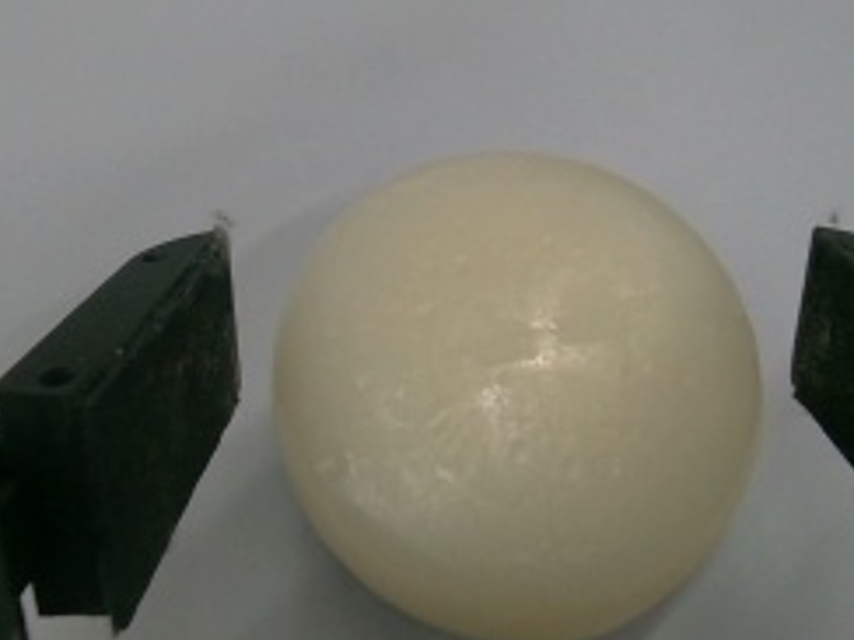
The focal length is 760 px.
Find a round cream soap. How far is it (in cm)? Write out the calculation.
Pixel: (516, 396)
Opposite edges: (278, 398), (757, 398)
Span in pixels = 757 - 278 = 479 px
Actual span ≈ 6.3 cm
Depth = focal length · actual span / span in pixels = 760 · 6.3 / 479 = 10.0 cm
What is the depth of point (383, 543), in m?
0.092
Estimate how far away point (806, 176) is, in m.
0.154
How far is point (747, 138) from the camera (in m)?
0.158
